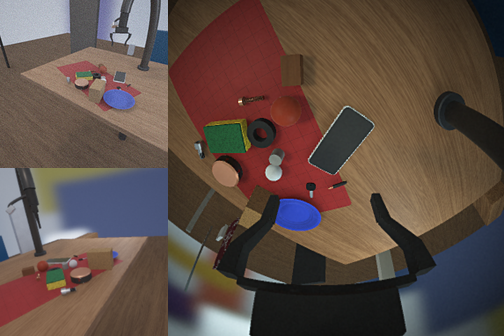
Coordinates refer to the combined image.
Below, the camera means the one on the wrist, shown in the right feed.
**Must the end effector translate rightward to align with the phone?**
Yes

**Going 0.1 metres along the direction the fingers point: short of the bolt seen at [253, 99] still?**
Yes

**Does the block seen at [292, 69] sit on the left-hand side of the gripper in this picture?**
Yes

**hey which is nearer the gripper tips, the ball seen at [285, 111] or the plug?**
the ball

